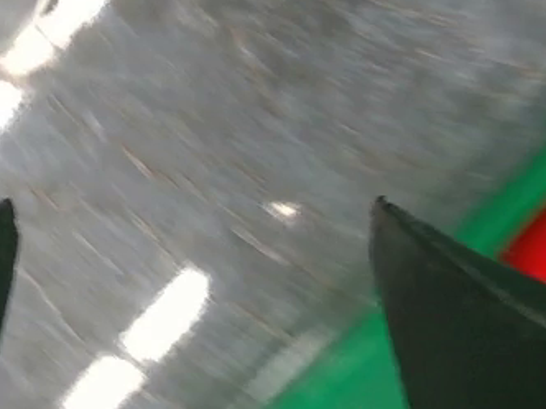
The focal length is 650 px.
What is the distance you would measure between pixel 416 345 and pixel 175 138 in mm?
245

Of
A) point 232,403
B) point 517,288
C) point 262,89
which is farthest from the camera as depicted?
point 232,403

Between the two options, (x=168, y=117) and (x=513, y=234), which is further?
(x=168, y=117)

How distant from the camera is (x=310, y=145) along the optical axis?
35.4 cm

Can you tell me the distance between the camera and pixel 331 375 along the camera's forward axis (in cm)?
31.7

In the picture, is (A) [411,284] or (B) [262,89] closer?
(A) [411,284]

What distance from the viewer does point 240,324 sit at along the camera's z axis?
0.369 m

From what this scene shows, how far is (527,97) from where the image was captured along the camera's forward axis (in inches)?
13.92

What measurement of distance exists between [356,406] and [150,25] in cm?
23.9

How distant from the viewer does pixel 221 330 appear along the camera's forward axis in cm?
36.9

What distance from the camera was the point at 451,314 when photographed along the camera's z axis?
0.362 ft

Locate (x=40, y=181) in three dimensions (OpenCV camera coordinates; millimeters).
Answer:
(-131, -13, 352)

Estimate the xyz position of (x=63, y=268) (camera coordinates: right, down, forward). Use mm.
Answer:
(-119, 36, 360)

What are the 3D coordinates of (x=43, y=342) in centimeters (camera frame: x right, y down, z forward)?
(-13.2, 7.9, 36.7)

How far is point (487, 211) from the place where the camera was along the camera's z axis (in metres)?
0.362

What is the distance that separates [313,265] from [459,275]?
0.260m

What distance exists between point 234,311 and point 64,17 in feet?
0.620

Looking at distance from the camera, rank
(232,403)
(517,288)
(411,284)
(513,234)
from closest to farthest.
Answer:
(517,288), (411,284), (513,234), (232,403)

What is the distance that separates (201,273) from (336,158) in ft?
0.322

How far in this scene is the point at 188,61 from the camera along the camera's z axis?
1.129ft

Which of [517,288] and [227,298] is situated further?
[227,298]

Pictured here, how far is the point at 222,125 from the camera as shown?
13.79 inches

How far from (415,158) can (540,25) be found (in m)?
0.096
